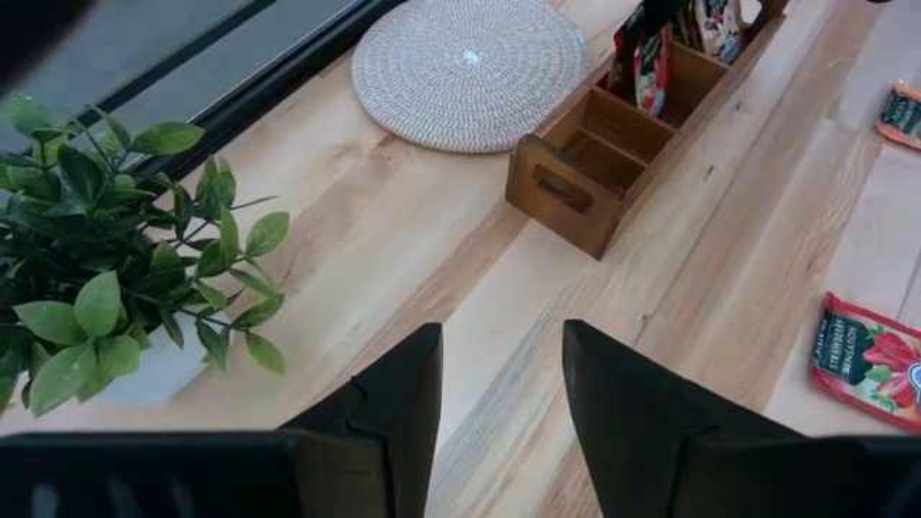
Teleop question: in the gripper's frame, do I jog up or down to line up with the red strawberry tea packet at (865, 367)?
down

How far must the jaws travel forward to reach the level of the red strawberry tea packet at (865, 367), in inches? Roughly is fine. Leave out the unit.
5

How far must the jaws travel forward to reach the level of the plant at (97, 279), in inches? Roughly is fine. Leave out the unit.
2

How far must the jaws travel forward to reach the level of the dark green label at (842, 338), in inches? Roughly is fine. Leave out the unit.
6

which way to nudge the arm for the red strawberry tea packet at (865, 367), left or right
right

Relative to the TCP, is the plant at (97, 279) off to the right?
No.

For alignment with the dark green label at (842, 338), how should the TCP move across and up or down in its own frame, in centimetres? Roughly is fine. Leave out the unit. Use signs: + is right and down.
(21, 8)

